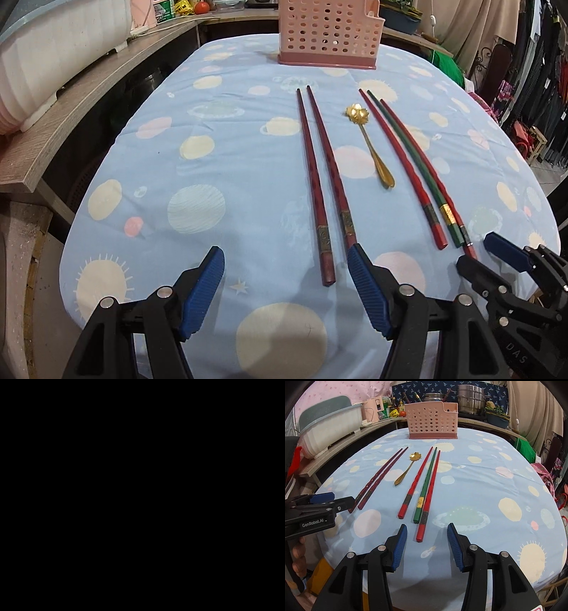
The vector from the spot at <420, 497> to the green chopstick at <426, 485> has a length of 3.0 cm.
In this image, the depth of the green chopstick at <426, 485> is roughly 17.8 cm.
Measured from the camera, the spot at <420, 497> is 15.7 cm away.
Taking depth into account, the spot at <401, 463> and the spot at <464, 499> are 16.5 cm apart.
